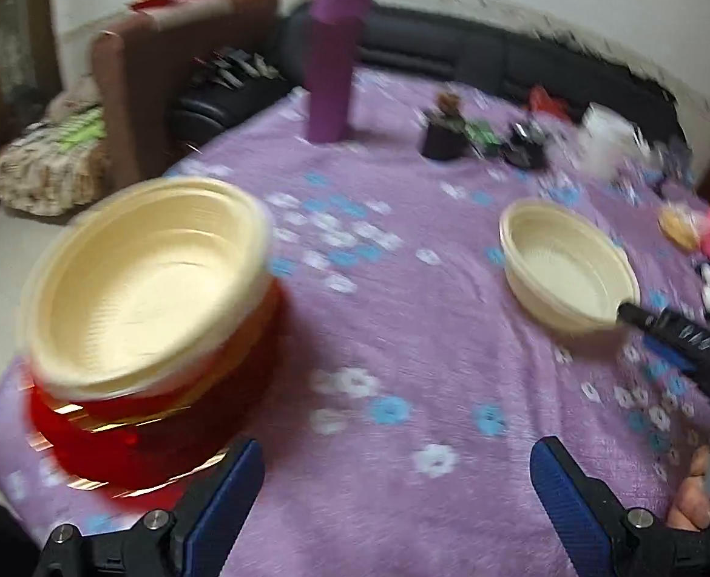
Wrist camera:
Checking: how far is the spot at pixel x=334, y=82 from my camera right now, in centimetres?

41.3 centimetres

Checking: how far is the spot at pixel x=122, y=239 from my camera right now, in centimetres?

20.8 centimetres

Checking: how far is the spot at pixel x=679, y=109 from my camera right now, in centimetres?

109.8 centimetres

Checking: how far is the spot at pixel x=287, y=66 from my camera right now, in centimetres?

143.8 centimetres

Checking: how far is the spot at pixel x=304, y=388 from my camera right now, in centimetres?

24.2 centimetres

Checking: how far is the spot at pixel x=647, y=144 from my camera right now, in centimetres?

111.1 centimetres

